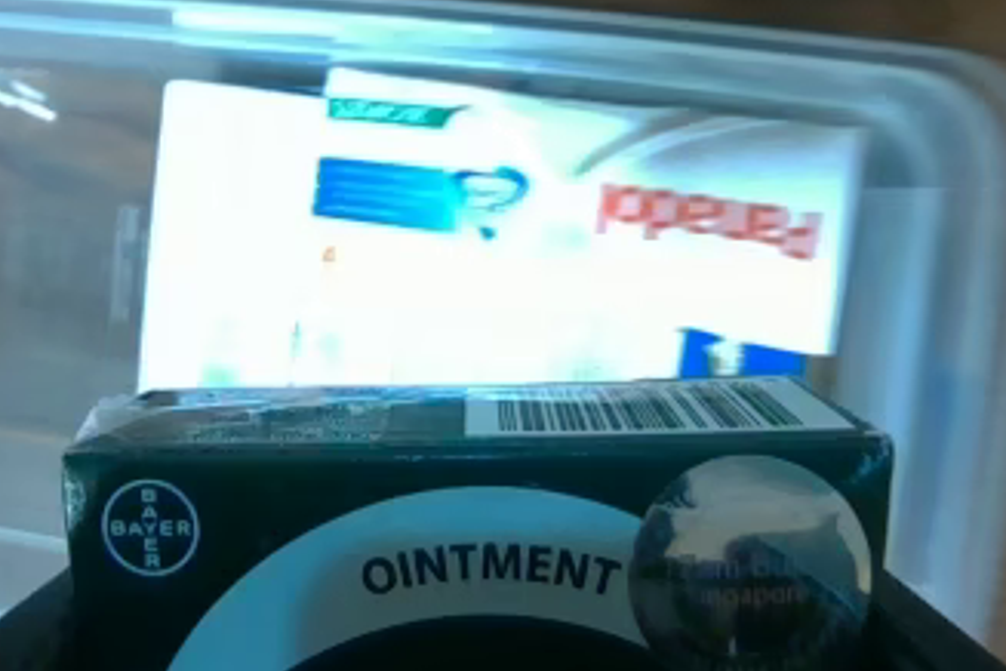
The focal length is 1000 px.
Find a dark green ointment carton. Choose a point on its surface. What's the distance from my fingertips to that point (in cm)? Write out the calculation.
Where the fingertips would meet: at (481, 633), depth ≈ 9.5 cm
Dark green ointment carton: at (469, 604), depth ≈ 7.2 cm
Forward = object depth − fingertip depth = 7.2 − 9.5 = -2.3 cm
Right of the fingertips ≈ -0.1 cm
Down from the fingertips ≈ -1.0 cm
Distance = √(forward² + right² + down²) = √((-2.3)² + (-0.1)² + (-1.0)²) = 2.5 cm
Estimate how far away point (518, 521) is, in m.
0.07
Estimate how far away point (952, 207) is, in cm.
26.3
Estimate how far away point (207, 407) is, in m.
0.09
